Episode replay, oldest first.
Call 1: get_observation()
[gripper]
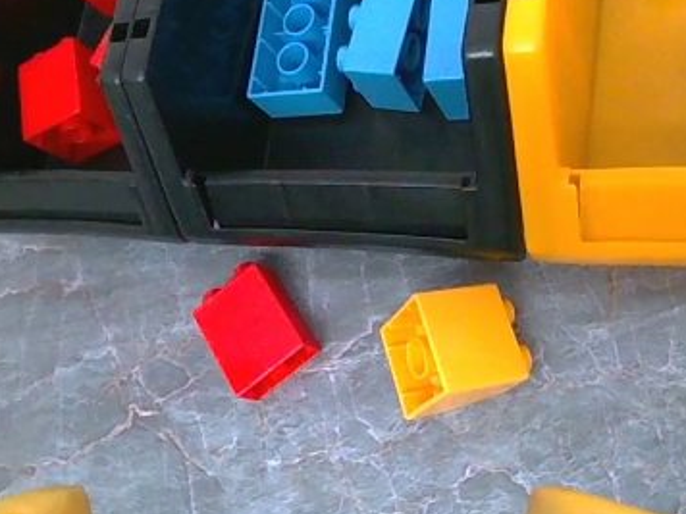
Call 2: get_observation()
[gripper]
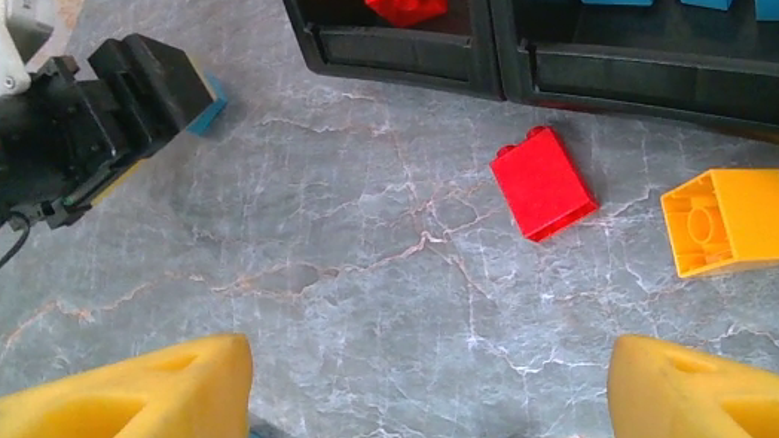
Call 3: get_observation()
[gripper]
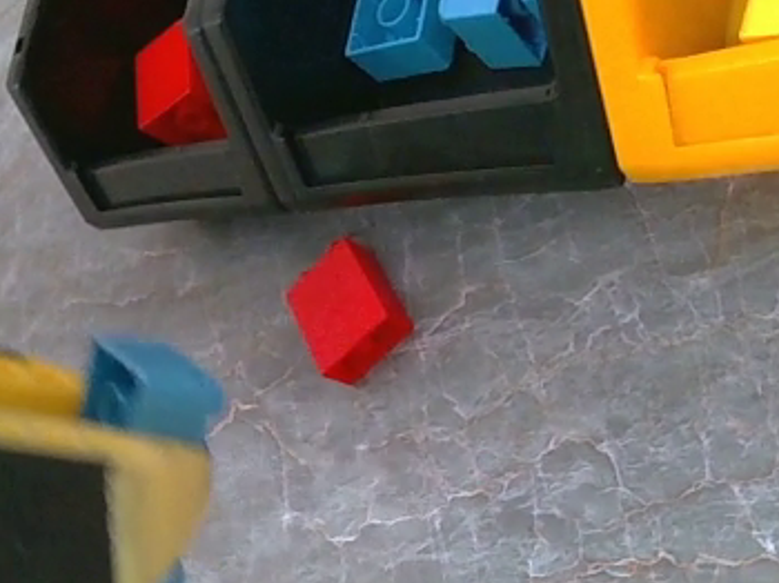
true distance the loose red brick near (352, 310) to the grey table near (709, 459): 4.8 inches
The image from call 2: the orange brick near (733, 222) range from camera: 7.5 inches
